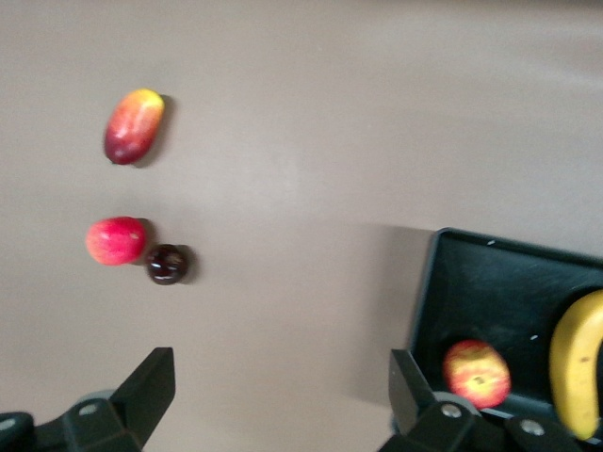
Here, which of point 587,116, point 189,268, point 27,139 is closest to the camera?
point 587,116

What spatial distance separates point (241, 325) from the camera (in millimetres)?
549

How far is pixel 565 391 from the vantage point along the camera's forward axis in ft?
1.387

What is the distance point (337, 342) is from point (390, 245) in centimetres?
15.7

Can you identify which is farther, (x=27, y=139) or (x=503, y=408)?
(x=27, y=139)

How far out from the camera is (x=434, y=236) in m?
0.478

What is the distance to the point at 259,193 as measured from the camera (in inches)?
20.85

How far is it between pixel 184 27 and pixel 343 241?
0.397 metres

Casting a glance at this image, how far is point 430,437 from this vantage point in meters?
0.089

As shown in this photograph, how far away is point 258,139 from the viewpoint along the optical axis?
52.6 cm

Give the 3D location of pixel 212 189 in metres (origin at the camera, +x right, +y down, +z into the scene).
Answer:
(-0.138, -0.060, 0.547)

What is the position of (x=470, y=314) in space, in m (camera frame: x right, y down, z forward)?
(0.217, 0.111, 0.475)

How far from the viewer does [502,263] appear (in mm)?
463

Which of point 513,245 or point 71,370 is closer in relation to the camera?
point 513,245

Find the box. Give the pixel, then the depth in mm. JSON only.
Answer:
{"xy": [490, 282], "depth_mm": 468}

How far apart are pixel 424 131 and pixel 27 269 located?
2.261ft

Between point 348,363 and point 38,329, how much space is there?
0.543 m

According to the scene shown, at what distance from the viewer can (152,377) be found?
12.9 cm
